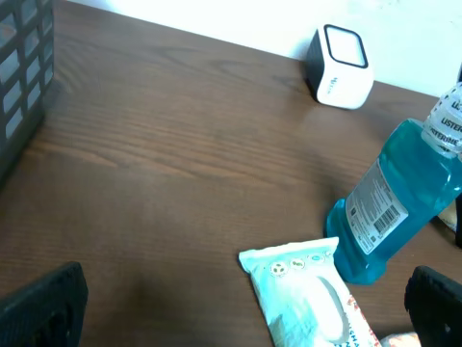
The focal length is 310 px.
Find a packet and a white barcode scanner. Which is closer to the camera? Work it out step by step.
Packet: at (313, 314), depth ≈ 20.5 cm
White barcode scanner: at (339, 68), depth ≈ 45.7 cm
Depths: 20.5 < 45.7
Closer to the camera: packet
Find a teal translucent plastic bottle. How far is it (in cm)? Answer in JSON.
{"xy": [426, 176], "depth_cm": 20.5}
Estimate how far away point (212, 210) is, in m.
0.283
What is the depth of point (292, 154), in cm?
37.8
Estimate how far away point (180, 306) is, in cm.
21.7
